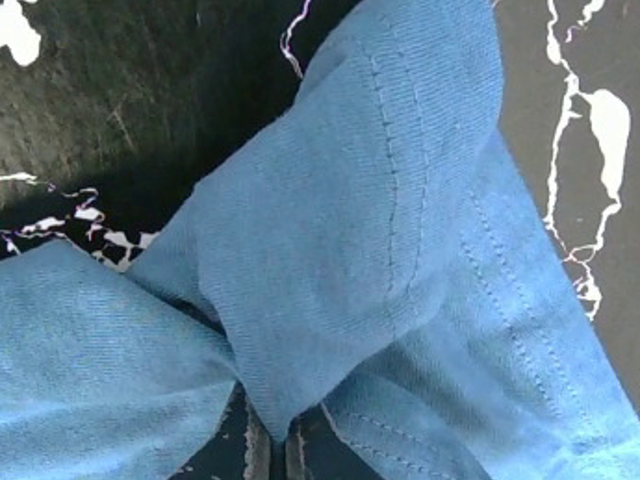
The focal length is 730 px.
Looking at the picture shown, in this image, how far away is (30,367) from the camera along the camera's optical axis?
13.9 centimetres

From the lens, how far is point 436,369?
0.15 metres

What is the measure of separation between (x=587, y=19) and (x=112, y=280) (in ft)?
0.36

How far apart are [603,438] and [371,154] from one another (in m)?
0.10

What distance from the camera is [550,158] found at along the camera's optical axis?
16.6cm

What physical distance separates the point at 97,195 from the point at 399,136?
0.06m

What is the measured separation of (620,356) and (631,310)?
15 mm

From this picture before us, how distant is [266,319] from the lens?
0.414ft

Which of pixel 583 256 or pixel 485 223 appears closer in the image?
pixel 485 223

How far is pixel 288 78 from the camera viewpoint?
0.14m

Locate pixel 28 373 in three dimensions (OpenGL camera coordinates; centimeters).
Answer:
(-5.8, -2.6, -13.9)

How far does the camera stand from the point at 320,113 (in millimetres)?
127

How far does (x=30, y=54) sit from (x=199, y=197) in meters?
0.04

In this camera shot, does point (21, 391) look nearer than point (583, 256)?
Yes

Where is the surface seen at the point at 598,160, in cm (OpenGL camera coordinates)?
(6.3, 1.8, -16.9)

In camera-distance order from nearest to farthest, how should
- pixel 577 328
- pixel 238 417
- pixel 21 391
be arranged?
pixel 238 417 → pixel 21 391 → pixel 577 328

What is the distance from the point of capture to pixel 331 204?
0.415ft

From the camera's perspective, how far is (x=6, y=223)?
14.4 cm

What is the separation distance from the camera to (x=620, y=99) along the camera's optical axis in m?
0.16

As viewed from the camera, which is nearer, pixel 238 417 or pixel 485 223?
pixel 238 417

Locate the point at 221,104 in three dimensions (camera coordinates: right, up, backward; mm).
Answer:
(-19, 26, -144)

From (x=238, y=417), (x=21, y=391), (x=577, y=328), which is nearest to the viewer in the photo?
(x=238, y=417)
